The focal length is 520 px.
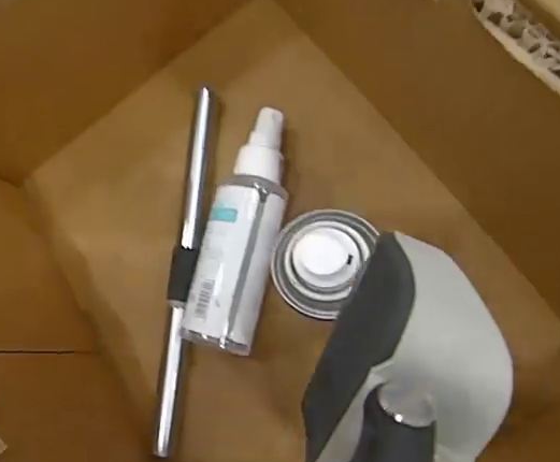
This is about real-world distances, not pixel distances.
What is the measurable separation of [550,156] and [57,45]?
0.24 meters

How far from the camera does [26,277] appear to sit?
0.946ft

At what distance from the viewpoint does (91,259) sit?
13.11 inches

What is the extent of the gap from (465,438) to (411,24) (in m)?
0.16

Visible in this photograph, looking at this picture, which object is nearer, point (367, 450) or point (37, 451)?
point (367, 450)

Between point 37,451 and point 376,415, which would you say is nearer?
point 376,415

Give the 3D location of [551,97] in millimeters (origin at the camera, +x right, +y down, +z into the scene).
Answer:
(75, -37, 171)

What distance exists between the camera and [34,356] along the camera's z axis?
0.827ft

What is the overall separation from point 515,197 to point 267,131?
0.13m

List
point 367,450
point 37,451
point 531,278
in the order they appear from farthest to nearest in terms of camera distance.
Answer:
point 531,278 → point 37,451 → point 367,450

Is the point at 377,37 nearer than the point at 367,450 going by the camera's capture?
No

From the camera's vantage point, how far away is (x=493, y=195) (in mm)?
258

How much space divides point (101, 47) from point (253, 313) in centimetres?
18.1

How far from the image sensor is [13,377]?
22.7cm

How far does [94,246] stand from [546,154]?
25.3 cm

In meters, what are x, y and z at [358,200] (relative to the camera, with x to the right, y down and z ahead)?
(0.040, -0.014, 0.311)

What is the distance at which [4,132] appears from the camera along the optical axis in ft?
0.99

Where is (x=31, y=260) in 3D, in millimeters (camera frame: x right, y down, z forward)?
(-158, 23, 308)

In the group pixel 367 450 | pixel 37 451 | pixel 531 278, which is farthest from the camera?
pixel 531 278

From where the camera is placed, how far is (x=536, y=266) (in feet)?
0.89

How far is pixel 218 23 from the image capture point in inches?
13.67

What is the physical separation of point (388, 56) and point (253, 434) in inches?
8.21

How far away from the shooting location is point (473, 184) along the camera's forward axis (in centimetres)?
27.0
